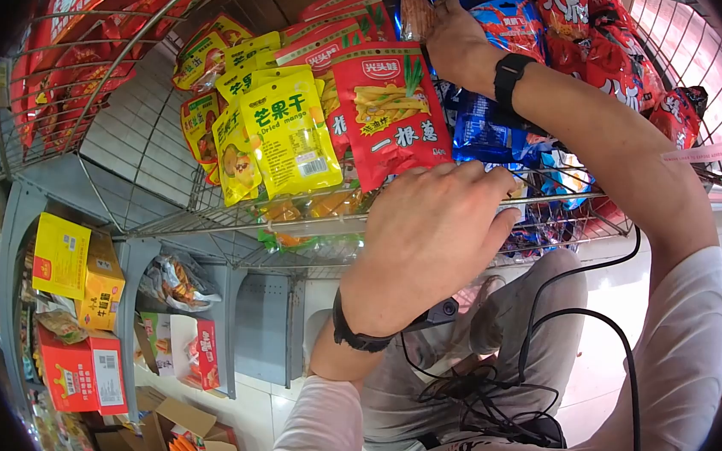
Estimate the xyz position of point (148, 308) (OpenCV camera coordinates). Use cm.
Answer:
(-79.8, 31.4, 70.9)

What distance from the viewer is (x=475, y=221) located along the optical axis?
0.158 metres

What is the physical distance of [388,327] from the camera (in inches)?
6.52

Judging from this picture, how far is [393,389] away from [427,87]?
51.1cm

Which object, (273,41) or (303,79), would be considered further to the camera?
(273,41)

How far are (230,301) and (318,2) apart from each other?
0.752 metres

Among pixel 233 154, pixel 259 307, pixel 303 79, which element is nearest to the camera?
pixel 303 79

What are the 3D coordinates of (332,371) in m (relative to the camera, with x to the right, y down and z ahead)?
(-0.036, 0.183, 0.292)

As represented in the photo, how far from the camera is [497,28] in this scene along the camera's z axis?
0.217 metres

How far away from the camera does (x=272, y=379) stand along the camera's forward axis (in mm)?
929

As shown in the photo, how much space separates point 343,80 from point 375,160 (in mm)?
137

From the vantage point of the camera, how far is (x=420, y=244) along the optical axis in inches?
6.30

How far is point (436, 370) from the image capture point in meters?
0.793

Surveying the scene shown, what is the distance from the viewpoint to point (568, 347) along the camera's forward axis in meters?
0.303

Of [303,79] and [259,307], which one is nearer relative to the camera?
[303,79]

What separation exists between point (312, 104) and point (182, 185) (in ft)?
1.219

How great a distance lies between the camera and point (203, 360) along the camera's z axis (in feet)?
1.784

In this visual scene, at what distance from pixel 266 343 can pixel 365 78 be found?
98.8 cm

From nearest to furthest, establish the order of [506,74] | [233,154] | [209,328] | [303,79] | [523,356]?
1. [506,74]
2. [523,356]
3. [303,79]
4. [233,154]
5. [209,328]

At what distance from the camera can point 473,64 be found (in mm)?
206

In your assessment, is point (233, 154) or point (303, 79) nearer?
point (303, 79)

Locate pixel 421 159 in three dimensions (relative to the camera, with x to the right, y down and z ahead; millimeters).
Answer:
(74, -81, 309)

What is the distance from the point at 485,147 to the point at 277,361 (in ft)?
3.388
